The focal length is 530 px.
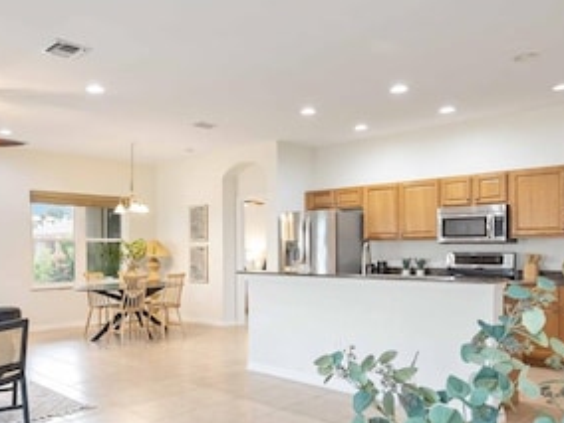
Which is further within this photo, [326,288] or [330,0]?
[326,288]

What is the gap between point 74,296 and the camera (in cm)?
814

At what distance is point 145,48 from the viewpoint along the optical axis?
4.04 metres

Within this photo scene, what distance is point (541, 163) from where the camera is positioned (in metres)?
6.41

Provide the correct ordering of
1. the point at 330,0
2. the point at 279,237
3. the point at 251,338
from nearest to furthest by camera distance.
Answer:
the point at 330,0 < the point at 251,338 < the point at 279,237

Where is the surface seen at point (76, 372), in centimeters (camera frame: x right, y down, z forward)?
(-212, 166, 507)

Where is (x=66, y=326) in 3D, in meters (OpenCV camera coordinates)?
(-3.47, 1.85, 7.95)

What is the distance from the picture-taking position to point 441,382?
4.30 meters

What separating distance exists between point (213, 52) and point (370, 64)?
53.3 inches

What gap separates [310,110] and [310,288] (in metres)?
2.15

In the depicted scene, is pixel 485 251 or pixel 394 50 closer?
pixel 394 50

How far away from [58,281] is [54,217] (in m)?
1.03

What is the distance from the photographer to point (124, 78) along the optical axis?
4.66 metres

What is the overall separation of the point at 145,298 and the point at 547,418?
6668 millimetres

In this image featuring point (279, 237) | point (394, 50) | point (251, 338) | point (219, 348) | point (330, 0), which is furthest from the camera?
point (279, 237)

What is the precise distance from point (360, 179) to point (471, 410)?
6.95m

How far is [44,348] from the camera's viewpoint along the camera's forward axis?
6214 mm

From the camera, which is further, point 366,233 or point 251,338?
point 366,233

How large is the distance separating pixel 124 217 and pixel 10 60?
520cm

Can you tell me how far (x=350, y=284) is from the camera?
4.75m

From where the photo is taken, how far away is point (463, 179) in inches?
268

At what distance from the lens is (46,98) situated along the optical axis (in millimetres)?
5107

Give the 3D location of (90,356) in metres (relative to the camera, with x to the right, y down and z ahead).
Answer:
(-2.26, 1.71, 5.83)
